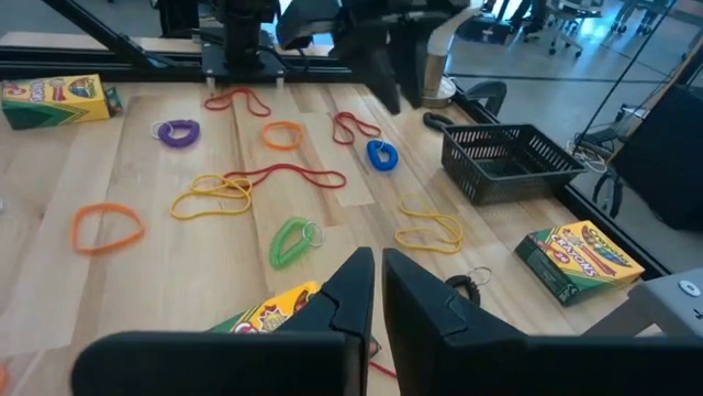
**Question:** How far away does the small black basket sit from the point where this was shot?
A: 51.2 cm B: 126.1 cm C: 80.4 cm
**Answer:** A

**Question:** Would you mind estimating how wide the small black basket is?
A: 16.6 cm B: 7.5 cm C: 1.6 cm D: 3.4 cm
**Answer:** A

